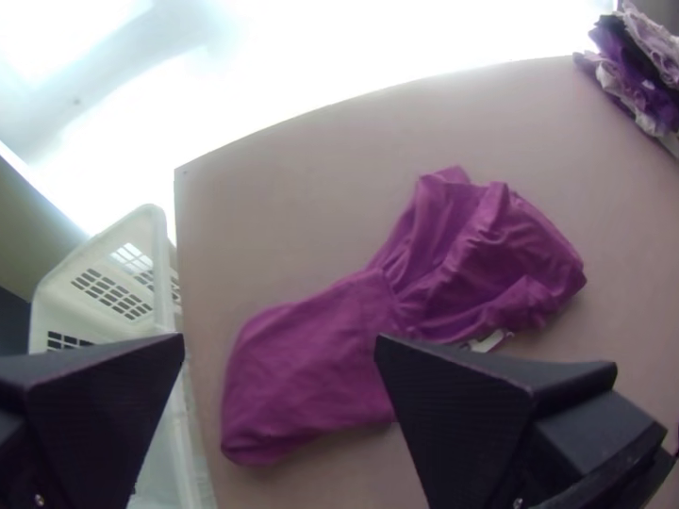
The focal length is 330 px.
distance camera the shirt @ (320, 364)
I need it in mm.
286 mm
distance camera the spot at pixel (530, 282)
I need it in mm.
301 mm
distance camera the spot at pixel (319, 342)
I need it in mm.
297 mm
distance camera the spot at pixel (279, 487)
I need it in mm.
268 mm
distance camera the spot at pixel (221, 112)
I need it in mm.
615 mm
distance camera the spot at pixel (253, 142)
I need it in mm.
526 mm
